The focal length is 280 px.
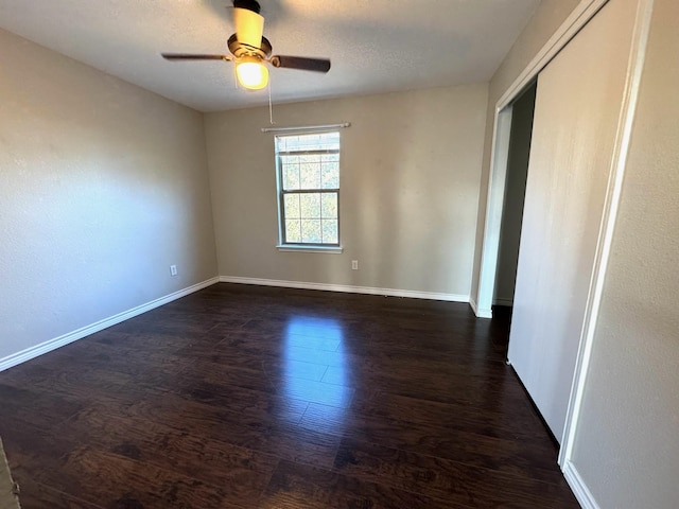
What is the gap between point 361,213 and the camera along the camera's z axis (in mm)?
3494

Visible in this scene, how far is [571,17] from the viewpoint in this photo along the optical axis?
133 centimetres

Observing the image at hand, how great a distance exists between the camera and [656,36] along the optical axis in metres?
0.87

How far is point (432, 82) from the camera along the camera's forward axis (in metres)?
2.89

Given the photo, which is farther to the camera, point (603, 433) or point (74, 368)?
point (74, 368)

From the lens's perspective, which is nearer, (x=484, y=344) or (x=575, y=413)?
(x=575, y=413)

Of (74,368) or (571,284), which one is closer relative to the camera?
(571,284)

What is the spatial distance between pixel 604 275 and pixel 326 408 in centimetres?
149

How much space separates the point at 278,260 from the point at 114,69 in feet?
8.37

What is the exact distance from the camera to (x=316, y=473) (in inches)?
50.1

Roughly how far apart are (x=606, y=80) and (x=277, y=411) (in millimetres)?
2197

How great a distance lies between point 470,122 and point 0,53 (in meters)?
3.89

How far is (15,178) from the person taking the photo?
6.79ft

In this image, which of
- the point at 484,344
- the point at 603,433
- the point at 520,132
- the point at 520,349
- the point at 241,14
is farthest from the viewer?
the point at 520,132

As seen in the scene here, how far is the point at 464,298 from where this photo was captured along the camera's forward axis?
3.37 metres

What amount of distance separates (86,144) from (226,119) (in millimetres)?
1655

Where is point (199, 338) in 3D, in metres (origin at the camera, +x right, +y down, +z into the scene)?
(-1.25, 0.75, 2.51)

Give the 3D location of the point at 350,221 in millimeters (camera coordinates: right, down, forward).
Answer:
(141, -423, 3559)

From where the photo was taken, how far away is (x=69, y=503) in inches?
45.4

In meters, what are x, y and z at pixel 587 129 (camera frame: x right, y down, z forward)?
(1.08, -0.54, 1.22)

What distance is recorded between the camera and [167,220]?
336 centimetres

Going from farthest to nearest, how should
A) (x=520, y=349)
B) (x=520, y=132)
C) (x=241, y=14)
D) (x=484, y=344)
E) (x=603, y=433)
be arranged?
1. (x=520, y=132)
2. (x=484, y=344)
3. (x=520, y=349)
4. (x=241, y=14)
5. (x=603, y=433)

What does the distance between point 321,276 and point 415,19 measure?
281 centimetres
